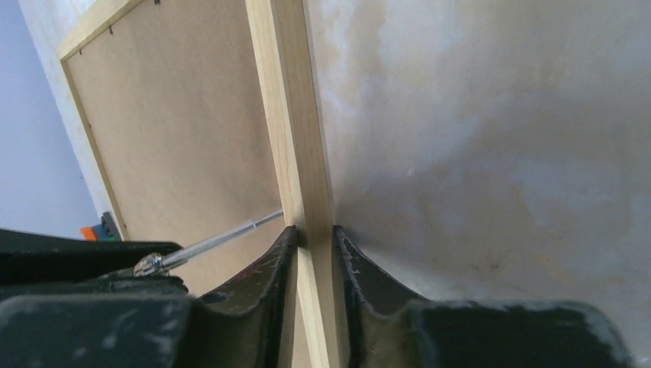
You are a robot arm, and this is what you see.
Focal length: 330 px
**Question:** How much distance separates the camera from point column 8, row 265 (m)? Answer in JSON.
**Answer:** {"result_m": 0.128}

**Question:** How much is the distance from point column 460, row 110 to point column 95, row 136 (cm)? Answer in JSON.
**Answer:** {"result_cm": 48.9}

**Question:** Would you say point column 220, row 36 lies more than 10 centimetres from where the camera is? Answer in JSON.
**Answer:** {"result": true}

